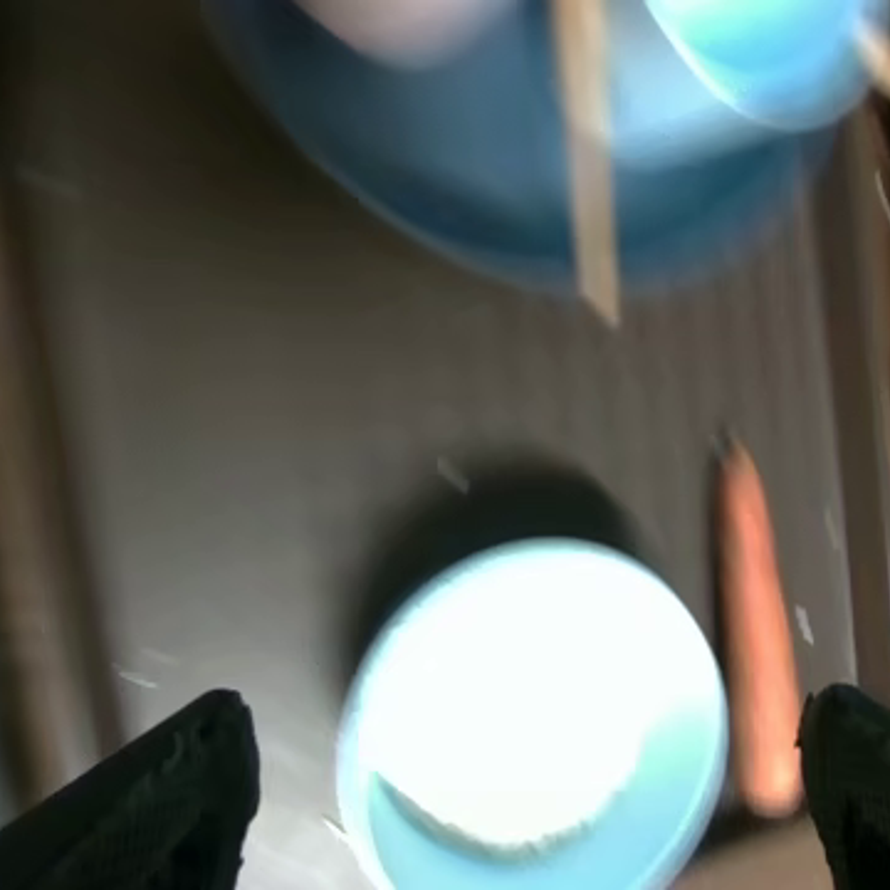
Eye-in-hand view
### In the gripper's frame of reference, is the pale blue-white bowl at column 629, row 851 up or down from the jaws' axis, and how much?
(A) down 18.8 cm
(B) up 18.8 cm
A

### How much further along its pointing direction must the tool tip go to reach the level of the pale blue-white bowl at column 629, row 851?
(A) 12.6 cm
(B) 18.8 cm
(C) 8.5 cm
A

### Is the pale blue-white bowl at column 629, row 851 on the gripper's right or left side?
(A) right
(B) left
A

